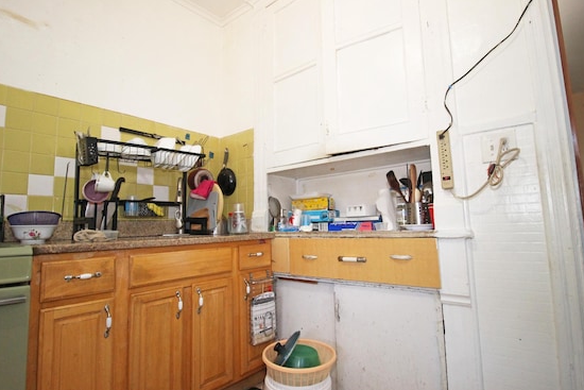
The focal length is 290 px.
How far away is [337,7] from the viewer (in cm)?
190

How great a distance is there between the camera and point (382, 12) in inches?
67.5

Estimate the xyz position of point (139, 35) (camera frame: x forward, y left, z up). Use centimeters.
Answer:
(208, 113, 118)

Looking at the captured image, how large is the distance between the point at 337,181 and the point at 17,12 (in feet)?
7.31

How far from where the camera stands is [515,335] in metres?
1.24

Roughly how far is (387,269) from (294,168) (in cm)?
96

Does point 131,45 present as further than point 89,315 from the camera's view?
Yes

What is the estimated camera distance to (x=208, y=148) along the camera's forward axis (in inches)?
97.7

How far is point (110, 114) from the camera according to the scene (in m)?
1.88

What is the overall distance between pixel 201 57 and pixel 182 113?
58 centimetres

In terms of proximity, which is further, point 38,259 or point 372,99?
point 372,99

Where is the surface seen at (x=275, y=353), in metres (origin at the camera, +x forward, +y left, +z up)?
(1.59, 0.09, -0.86)

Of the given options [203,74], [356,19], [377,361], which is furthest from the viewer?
[203,74]

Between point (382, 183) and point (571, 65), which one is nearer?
point (382, 183)

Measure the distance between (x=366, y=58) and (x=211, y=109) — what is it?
4.62ft

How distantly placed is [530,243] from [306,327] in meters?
1.24

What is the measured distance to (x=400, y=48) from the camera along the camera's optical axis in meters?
1.64

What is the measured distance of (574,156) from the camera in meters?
1.21

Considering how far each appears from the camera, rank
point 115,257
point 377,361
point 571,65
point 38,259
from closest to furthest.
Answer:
point 38,259, point 115,257, point 377,361, point 571,65

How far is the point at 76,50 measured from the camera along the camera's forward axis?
5.78 feet

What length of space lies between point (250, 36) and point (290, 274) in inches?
78.7

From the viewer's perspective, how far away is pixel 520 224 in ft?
4.15

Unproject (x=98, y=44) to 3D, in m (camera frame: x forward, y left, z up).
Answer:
(1.86, 1.28, 1.00)
